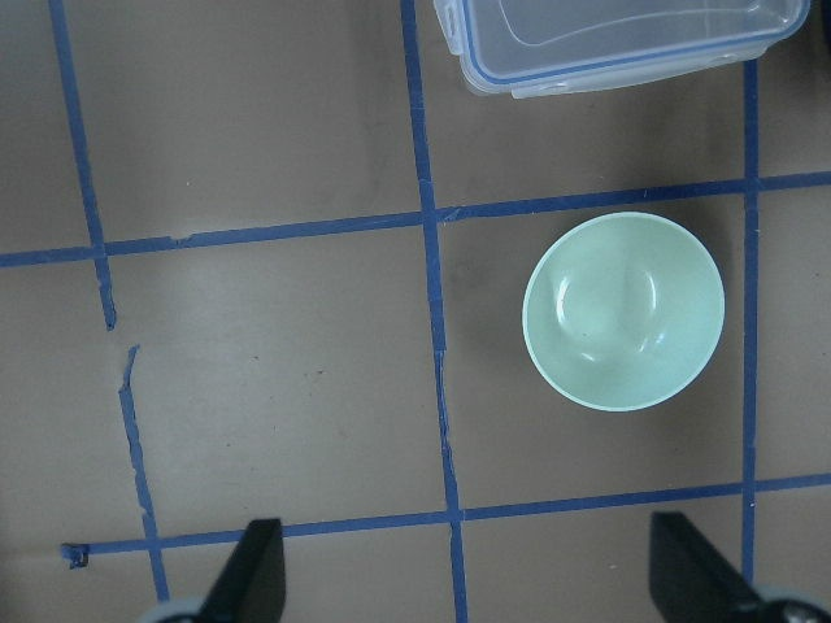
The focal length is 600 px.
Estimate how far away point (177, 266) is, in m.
0.451
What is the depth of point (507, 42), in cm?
35.2
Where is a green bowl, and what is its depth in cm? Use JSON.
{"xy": [625, 301], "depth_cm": 45.4}
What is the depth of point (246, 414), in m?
0.473
